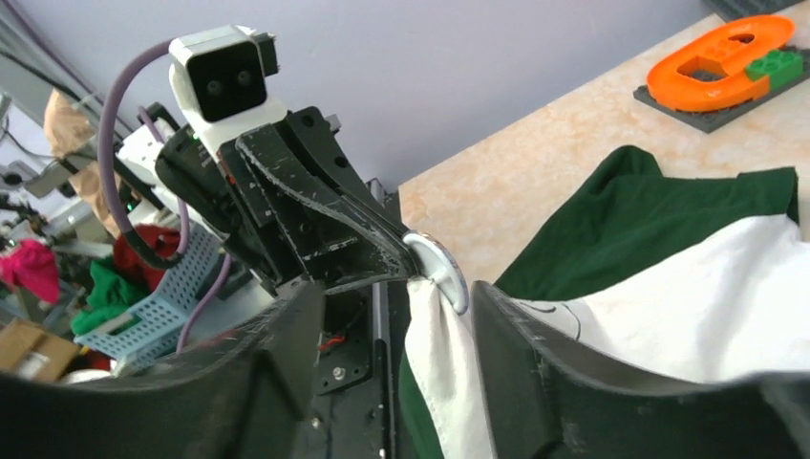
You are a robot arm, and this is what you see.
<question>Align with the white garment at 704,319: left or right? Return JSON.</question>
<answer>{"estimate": "right"}</answer>
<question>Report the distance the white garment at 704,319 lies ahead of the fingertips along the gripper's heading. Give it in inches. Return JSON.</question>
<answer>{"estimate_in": 2}</answer>
